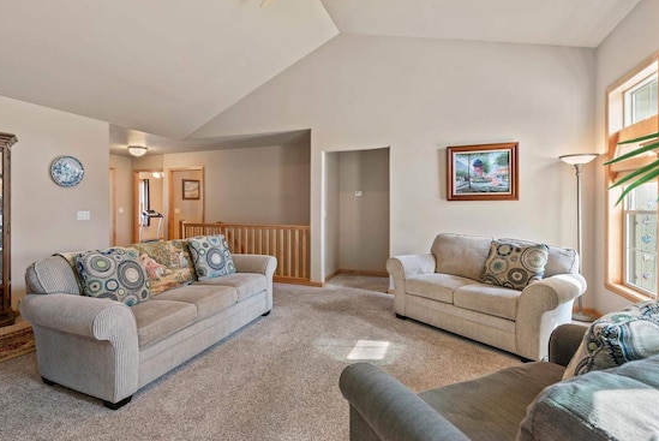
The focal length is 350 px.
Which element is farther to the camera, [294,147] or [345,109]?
[294,147]

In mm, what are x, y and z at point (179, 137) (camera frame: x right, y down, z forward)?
(-2600, -1432, 5763)

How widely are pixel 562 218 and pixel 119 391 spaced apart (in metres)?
4.44

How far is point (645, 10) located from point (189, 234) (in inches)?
242

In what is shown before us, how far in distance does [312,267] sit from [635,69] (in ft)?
13.2

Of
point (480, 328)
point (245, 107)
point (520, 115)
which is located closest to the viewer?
point (480, 328)

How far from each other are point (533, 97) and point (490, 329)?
2.72 meters

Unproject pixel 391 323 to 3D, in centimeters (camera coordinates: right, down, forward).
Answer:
(61, 103, 355)

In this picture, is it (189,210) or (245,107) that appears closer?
(245,107)

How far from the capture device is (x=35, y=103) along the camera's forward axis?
3714 mm

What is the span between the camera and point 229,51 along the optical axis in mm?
4114

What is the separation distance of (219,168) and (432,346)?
5.34 metres

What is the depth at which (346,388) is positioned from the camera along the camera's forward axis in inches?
51.5

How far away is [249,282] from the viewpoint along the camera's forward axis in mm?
3296

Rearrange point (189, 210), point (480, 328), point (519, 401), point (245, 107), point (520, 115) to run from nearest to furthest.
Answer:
point (519, 401) < point (480, 328) < point (520, 115) < point (245, 107) < point (189, 210)

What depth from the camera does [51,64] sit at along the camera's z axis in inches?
127

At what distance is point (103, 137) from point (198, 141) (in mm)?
1614

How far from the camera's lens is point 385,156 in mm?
5815

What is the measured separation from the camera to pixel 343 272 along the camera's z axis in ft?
20.1

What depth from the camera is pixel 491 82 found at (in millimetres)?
4166

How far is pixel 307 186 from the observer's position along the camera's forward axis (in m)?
6.25

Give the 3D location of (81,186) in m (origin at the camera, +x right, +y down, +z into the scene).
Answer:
(-3.23, -0.44, 4.28)
